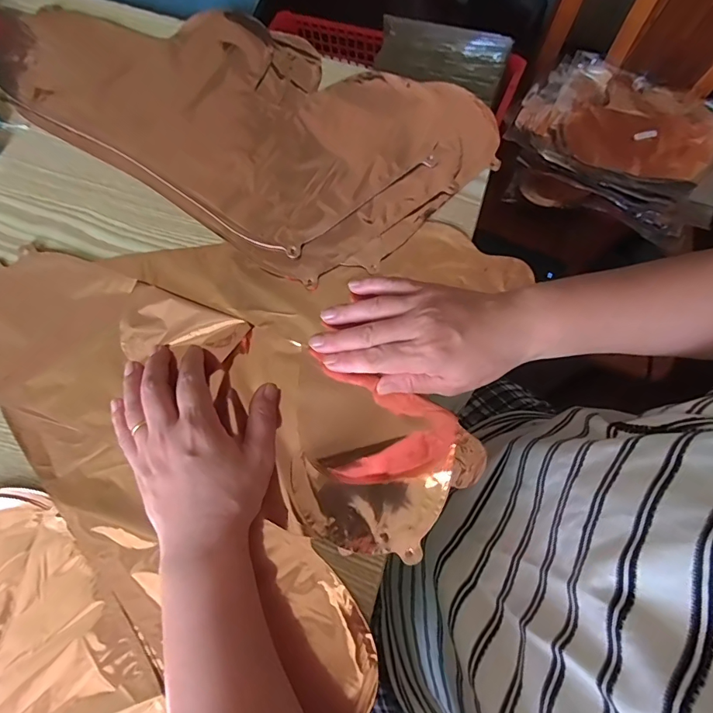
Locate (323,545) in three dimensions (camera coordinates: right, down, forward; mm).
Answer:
(-24, 135, 311)

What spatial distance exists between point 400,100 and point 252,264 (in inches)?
8.56

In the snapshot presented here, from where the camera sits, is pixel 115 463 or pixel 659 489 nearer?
pixel 659 489

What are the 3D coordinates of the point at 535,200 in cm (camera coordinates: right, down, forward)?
(29.9, -26.1, 73.7)

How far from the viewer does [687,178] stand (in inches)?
26.60

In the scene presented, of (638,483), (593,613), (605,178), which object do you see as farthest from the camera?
(605,178)

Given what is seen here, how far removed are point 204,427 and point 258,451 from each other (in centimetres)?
3.9

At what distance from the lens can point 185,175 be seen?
394 mm

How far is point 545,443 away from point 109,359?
35.3 cm

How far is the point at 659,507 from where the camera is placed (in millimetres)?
220

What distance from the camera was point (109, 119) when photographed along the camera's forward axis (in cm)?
40.8

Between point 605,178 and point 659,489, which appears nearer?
point 659,489

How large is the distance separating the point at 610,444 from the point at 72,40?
1.961 ft

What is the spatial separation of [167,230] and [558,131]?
626 mm

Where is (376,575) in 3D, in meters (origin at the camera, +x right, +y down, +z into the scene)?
(0.014, 0.154, 0.308)

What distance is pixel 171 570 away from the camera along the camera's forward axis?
0.261 meters

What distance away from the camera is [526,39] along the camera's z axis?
165.7cm

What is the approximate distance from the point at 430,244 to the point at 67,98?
0.370 meters

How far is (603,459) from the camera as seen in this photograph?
0.278 meters

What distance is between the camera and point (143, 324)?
34.8cm

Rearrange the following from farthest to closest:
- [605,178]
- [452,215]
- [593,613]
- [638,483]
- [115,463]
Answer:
1. [605,178]
2. [452,215]
3. [115,463]
4. [638,483]
5. [593,613]

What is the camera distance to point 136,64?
1.408 feet
